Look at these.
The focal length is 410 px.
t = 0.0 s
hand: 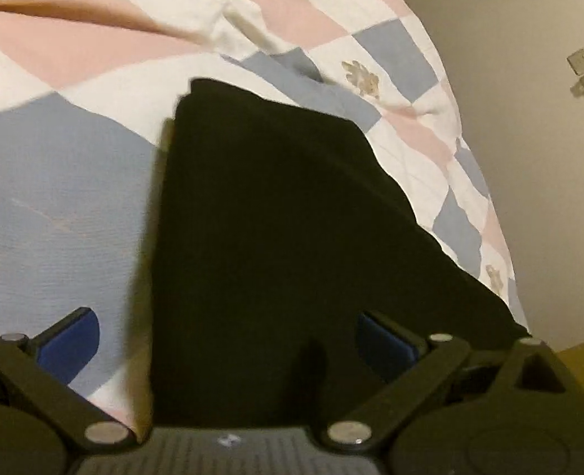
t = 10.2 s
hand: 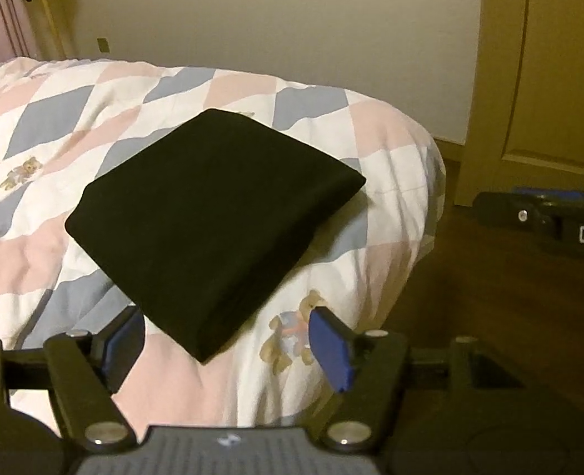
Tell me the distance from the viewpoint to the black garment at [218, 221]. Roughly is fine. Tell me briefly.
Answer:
Depth: 15in.
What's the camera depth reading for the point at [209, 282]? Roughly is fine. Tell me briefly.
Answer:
Looks like 13in.
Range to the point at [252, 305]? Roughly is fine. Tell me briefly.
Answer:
Approximately 13in.
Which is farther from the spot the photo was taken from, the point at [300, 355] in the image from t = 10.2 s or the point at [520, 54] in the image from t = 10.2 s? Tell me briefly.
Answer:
The point at [520, 54] in the image from t = 10.2 s.
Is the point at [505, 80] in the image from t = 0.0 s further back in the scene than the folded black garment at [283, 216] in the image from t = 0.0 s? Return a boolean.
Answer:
True
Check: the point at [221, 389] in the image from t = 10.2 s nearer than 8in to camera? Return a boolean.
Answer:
False
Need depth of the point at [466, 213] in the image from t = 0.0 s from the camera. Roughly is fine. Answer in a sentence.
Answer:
That's 23in.
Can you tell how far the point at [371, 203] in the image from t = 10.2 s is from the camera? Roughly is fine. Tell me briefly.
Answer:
About 18in from the camera.
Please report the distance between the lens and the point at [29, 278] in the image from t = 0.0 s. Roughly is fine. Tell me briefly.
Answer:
Somewhere near 5in.
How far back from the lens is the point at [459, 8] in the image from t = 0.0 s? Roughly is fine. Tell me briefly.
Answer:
Looks like 61in.
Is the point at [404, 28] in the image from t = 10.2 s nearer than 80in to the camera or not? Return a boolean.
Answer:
True
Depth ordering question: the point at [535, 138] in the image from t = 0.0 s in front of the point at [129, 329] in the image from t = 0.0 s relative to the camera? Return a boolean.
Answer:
False
